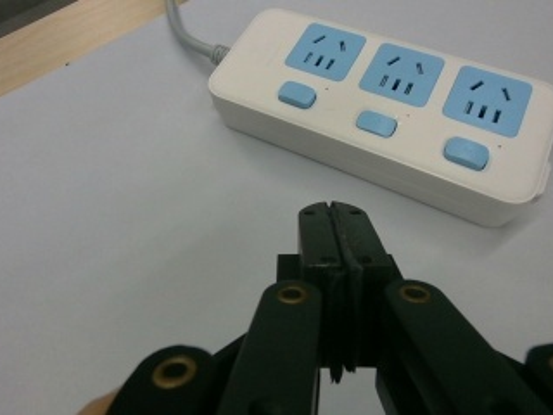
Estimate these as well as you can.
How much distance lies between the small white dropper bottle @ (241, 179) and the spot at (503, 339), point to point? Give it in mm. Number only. can't see any small white dropper bottle
What is the distance between the camera and the power strip @ (391, 104)? Give it in mm. Number only. 178
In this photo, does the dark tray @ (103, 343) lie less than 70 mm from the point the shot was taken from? not found
